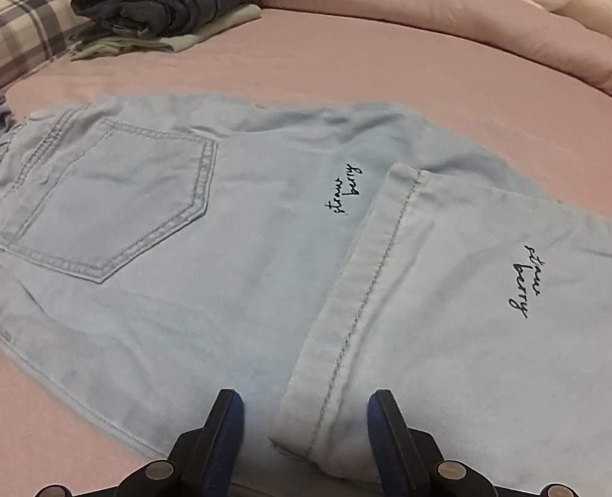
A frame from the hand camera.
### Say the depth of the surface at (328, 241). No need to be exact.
17 centimeters.

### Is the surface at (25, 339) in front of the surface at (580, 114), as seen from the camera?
Yep.

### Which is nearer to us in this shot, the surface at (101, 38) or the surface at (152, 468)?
The surface at (152, 468).

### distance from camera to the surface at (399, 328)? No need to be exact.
14 centimeters.

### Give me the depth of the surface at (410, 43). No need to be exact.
40 centimeters.

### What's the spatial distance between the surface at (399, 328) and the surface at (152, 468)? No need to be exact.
10 centimeters.

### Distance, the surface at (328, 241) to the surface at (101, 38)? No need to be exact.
51 centimeters.

